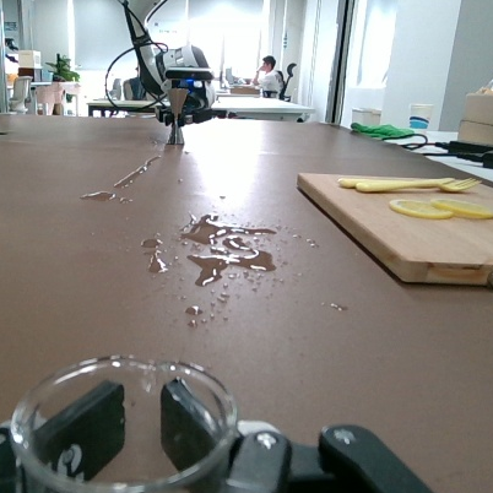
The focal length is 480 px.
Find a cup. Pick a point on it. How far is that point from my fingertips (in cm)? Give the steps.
Where the fingertips would meet: pixel (147, 398), depth: about 16.4 cm
Cup: pixel (119, 434), depth: about 14.2 cm
Ahead = object depth - fingertip depth = 14.2 - 16.4 = -2.2 cm
Right of the fingertips: about -0.7 cm
Down from the fingertips: about 0.3 cm
Total distance = sqrt(ahead^2 + right^2 + down^2) = sqrt((-2.2)^2 + (-0.7)^2 + 0.3^2) = 2.3 cm
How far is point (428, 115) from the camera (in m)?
1.506
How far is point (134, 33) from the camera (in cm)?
108.1
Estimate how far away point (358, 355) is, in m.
0.248
